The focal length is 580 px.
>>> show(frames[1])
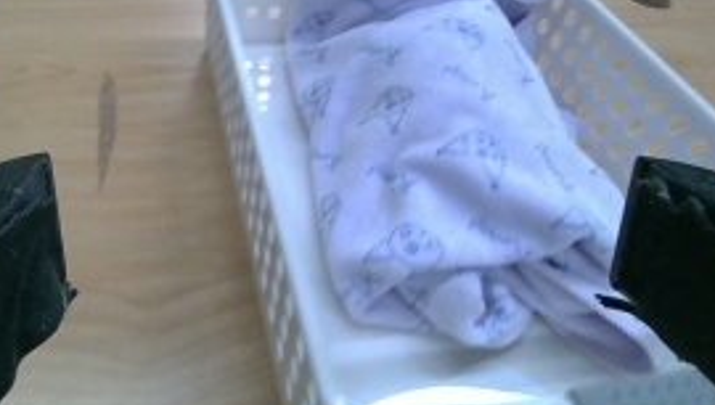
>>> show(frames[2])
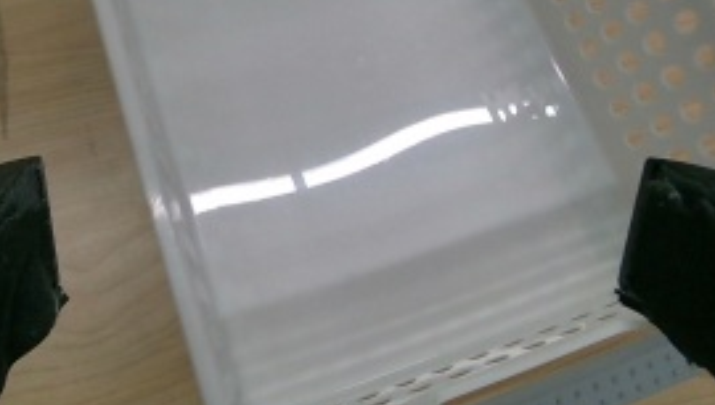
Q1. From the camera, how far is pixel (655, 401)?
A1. around 0.263 metres

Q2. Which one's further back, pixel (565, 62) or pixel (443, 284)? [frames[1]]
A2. pixel (565, 62)

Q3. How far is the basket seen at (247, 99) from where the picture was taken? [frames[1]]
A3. around 0.207 metres

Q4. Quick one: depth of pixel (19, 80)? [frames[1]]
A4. around 0.297 metres

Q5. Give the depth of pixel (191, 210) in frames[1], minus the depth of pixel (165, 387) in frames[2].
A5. 0.048 metres

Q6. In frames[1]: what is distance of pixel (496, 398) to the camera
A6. around 0.247 metres

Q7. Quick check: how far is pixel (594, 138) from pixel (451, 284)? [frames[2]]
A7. around 0.102 metres

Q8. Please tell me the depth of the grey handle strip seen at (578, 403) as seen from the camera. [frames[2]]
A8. around 0.170 metres

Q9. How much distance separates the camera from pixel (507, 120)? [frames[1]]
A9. around 0.263 metres

